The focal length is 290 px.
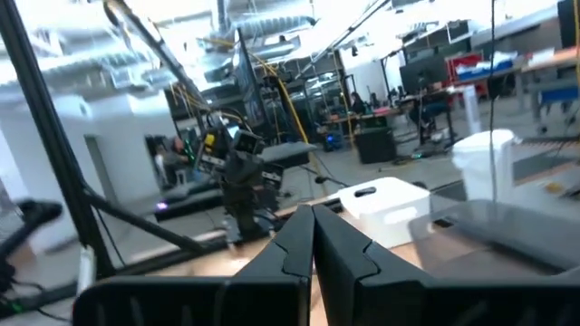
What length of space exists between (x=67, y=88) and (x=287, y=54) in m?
3.408

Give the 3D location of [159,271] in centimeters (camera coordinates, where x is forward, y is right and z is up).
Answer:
(70.7, -31.3, -26.0)

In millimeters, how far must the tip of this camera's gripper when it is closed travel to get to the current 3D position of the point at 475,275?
415

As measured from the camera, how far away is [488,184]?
6.290ft

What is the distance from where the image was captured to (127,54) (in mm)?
4298

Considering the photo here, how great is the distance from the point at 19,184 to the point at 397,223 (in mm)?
4724

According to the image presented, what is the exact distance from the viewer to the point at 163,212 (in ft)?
3.827

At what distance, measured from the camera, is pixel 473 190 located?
2054mm

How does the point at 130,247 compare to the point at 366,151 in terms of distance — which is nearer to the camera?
the point at 130,247

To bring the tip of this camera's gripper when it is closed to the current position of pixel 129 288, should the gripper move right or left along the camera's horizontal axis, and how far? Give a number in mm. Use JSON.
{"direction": "left", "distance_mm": 30}

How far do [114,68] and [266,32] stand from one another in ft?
7.711

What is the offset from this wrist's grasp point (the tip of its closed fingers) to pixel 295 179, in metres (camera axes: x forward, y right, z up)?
(4.267, 0.097, -0.221)

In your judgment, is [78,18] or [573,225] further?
[78,18]

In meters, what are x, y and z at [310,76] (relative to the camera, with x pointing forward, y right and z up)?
(5.240, 0.388, 1.552)

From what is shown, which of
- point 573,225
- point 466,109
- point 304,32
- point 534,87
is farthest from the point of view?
point 304,32

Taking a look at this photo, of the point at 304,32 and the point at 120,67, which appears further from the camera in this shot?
the point at 304,32

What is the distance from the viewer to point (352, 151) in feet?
17.309

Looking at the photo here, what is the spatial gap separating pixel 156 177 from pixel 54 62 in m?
2.088

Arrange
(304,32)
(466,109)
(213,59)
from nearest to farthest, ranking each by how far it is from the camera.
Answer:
(466,109)
(213,59)
(304,32)

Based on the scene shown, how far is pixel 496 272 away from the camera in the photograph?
40.6 cm

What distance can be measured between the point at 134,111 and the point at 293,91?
2.648 meters

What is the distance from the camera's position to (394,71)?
5090 mm

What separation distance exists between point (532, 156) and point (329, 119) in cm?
296.7

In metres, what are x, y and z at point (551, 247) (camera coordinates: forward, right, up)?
(0.373, 0.337, -0.108)

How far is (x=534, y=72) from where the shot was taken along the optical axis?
361.9 cm

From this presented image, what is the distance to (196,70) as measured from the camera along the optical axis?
14.893ft

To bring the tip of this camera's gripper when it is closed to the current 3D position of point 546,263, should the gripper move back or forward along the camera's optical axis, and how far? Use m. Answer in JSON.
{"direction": "forward", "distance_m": 0.267}
